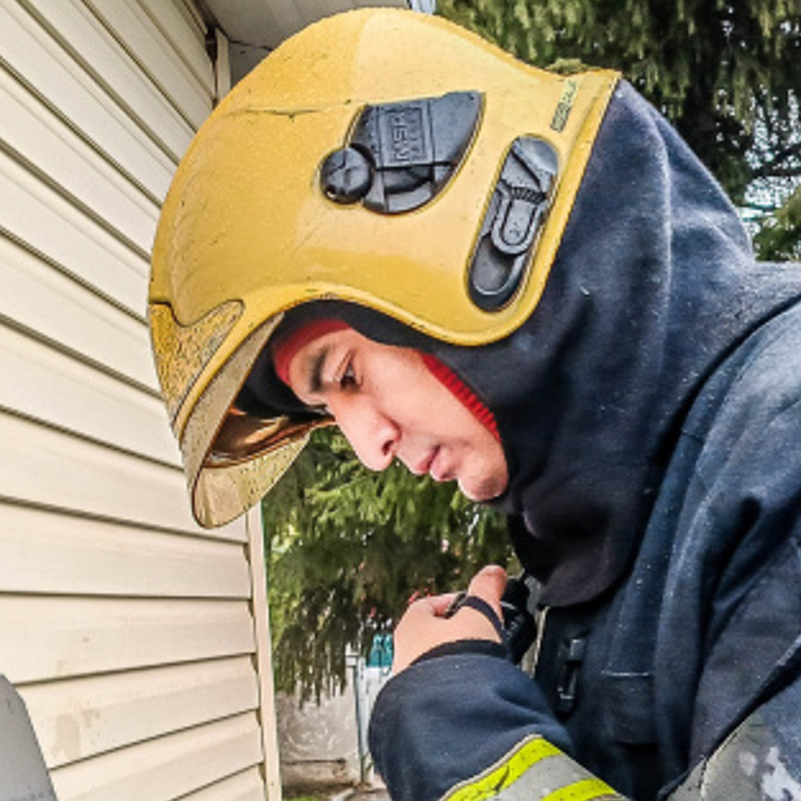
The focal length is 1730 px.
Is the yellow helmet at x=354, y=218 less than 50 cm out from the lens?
no
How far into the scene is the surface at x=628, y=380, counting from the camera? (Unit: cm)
100.9 cm
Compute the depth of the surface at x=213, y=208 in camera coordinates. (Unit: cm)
110.1 cm
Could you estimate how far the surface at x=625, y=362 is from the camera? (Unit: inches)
39.6 in
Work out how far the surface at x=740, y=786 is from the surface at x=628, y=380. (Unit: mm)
267 mm
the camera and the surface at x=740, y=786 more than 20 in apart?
yes
